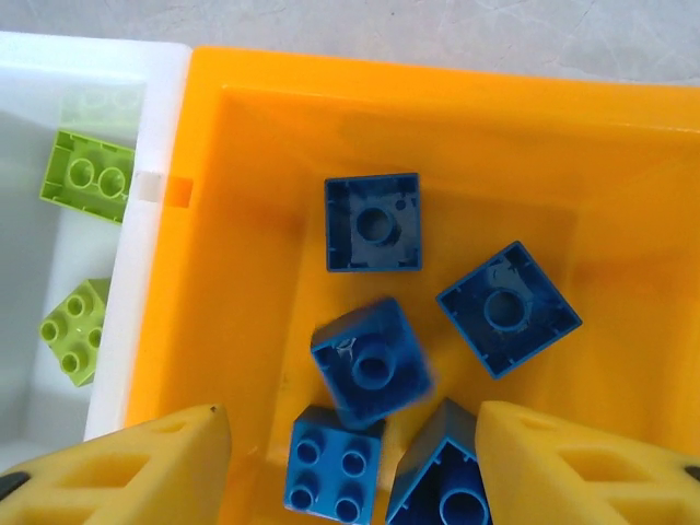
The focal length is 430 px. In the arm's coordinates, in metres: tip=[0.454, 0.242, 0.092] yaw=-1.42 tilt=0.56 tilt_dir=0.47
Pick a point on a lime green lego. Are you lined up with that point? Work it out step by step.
Lime green lego: at (71, 330)
Spot straight below the gripper: (377, 385)
Gap right in the picture ≈ -0.127 m
Gap up in the picture ≈ 0.015 m
Picture right, in the arm's axes = (cos(yaw), sin(yaw)) = (cos(-1.42), sin(-1.42)) = (0.150, -0.989)
Picture up, in the arm's axes = (-sin(yaw), cos(yaw)) = (0.989, 0.150)
Move = gap right · picture right + gap up · picture up = -0.127 · (0.150, -0.989) + 0.015 · (0.989, 0.150) = (-0.004, 0.128) m
Goal = tip + move = (0.454, 0.242) + (-0.004, 0.128) = (0.450, 0.370) m
Distance to move = √((-0.004)² + 0.128²) = 0.128 m
Lined up (within 0.02 m)? 0.128 ≥ 0.02, so no
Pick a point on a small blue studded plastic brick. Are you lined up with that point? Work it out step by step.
Small blue studded plastic brick: at (506, 308)
Spot straight below the gripper: (377, 385)
Gap right in the picture ≈ 0.041 m
Gap up in the picture ≈ 0.023 m
Picture right, in the arm's axes = (cos(yaw), sin(yaw)) = (cos(-1.42), sin(-1.42)) = (0.150, -0.989)
Picture up, in the arm's axes = (-sin(yaw), cos(yaw)) = (0.989, 0.150)
Move = gap right · picture right + gap up · picture up = 0.041 · (0.150, -0.989) + 0.023 · (0.989, 0.150) = (0.029, -0.037) m
Goal = tip + move = (0.454, 0.242) + (0.029, -0.037) = (0.483, 0.205) m
Distance to move = √(0.029² + (-0.037)²) = 0.047 m
Lined up (within 0.02 m)? 0.047 ≥ 0.02, so no
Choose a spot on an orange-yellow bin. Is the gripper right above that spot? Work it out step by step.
Orange-yellow bin: at (582, 170)
Spot straight below the gripper: (377, 385)
Gap right in the picture ≈ 0.058 m
Gap up in the picture ≈ 0.061 m
Picture right, in the arm's axes = (cos(yaw), sin(yaw)) = (cos(-1.42), sin(-1.42)) = (0.150, -0.989)
Picture up, in the arm's axes = (-sin(yaw), cos(yaw)) = (0.989, 0.150)
Move = gap right · picture right + gap up · picture up = 0.058 · (0.150, -0.989) + 0.061 · (0.989, 0.150) = (0.069, -0.048) m
Goal = tip + move = (0.454, 0.242) + (0.069, -0.048) = (0.523, 0.194) m
Distance to move = √(0.069² + (-0.048)²) = 0.084 m
Lined up (within 0.02 m)? 0.084 ≥ 0.02, so no
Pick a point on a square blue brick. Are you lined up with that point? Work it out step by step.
Square blue brick: at (373, 212)
Spot straight below the gripper: (377, 385)
Gap right in the picture ≈ -0.001 m
Gap up in the picture ≈ 0.056 m
Picture right, in the arm's axes = (cos(yaw), sin(yaw)) = (cos(-1.42), sin(-1.42)) = (0.150, -0.989)
Picture up, in the arm's axes = (-sin(yaw), cos(yaw)) = (0.989, 0.150)
Move = gap right · picture right + gap up · picture up = -0.001 · (0.150, -0.989) + 0.056 · (0.989, 0.150) = (0.055, 0.009) m
Goal = tip + move = (0.454, 0.242) + (0.055, 0.009) = (0.509, 0.251) m
Distance to move = √(0.055² + 0.009²) = 0.056 m
Lined up (within 0.02 m)? 0.056 ≥ 0.02, so no
